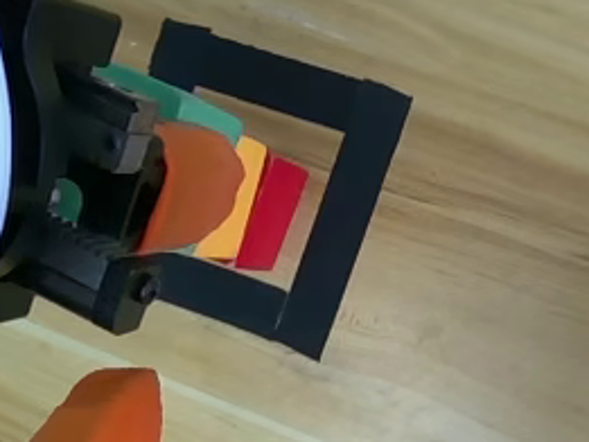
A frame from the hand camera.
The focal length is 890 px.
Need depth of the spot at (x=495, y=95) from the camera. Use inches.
12.5 in.
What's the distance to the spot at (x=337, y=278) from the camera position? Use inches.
13.0 in.
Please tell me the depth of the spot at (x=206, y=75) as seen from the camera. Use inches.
13.8 in.
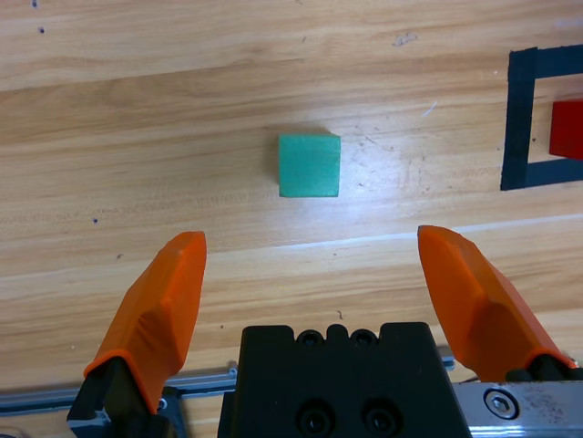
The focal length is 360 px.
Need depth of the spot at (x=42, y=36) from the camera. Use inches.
9.6 in.
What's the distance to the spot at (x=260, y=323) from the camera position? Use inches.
12.4 in.
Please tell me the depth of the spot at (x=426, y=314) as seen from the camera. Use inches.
12.5 in.
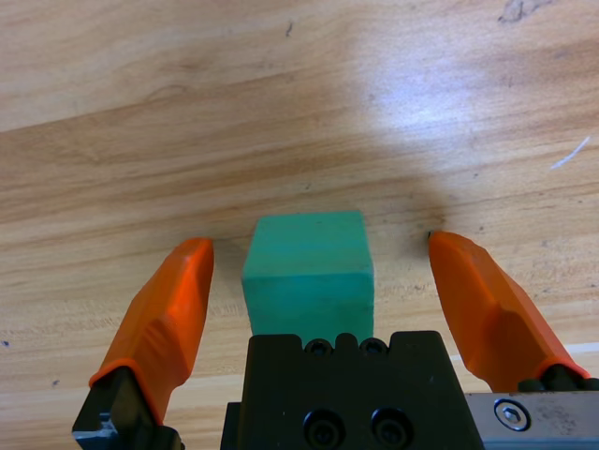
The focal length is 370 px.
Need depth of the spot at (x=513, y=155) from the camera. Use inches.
5.1 in.
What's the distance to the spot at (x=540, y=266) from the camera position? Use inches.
6.0 in.
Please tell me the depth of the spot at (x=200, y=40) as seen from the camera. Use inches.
4.6 in.
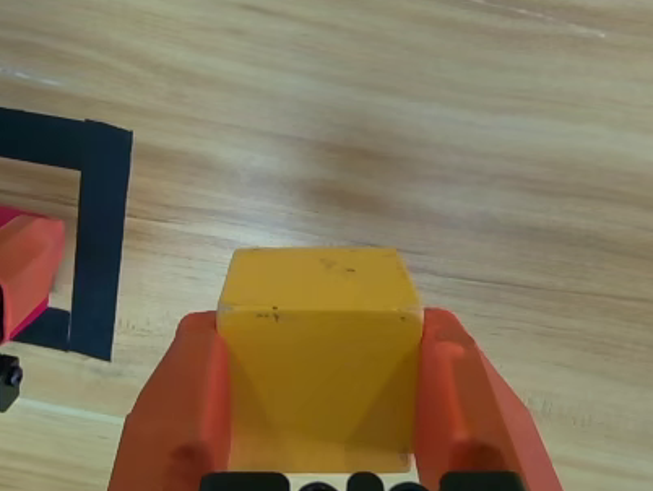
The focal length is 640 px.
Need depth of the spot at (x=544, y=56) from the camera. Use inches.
9.6 in.
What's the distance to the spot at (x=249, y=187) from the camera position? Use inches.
10.1 in.
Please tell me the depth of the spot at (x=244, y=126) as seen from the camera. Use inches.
9.9 in.
